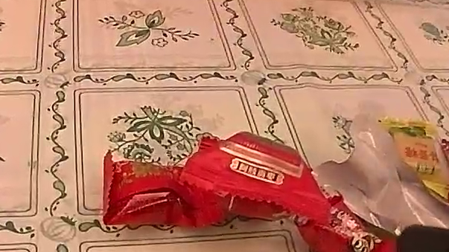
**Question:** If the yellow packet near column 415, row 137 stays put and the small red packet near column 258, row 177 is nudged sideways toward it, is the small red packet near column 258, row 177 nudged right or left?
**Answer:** right

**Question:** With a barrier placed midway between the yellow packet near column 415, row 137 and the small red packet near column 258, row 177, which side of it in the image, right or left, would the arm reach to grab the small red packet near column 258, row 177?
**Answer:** left

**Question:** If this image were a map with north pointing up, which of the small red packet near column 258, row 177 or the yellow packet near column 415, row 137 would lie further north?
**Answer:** the yellow packet

